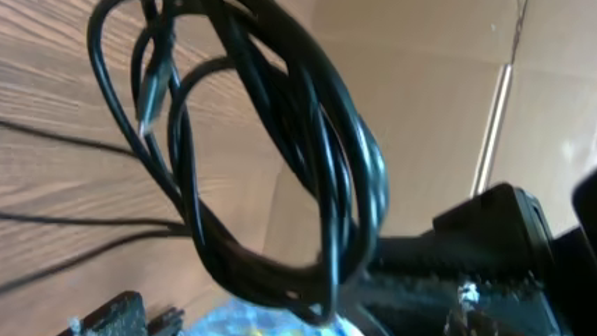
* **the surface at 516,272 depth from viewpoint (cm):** 17.0
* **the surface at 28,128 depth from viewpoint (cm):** 35.8
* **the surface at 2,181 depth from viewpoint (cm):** 34.5
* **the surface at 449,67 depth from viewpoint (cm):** 97.0
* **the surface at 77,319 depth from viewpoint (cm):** 47.1
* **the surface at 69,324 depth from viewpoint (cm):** 46.1
